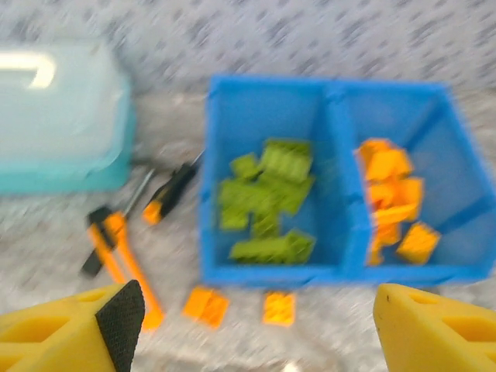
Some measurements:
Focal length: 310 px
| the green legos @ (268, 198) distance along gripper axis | 26.2 cm. |
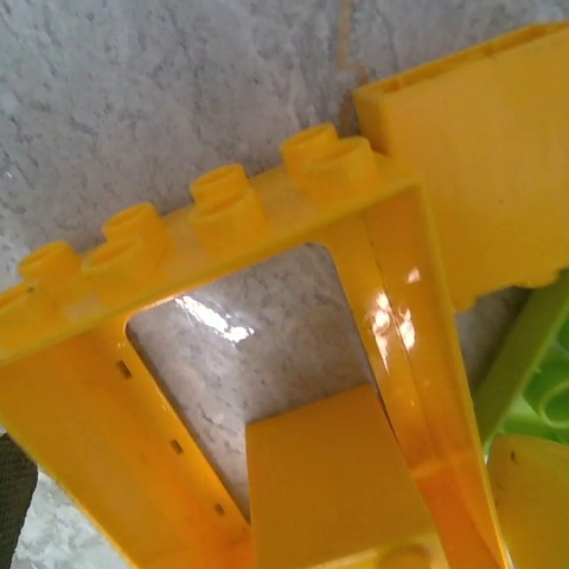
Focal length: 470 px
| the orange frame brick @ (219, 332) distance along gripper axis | 1.6 cm. |
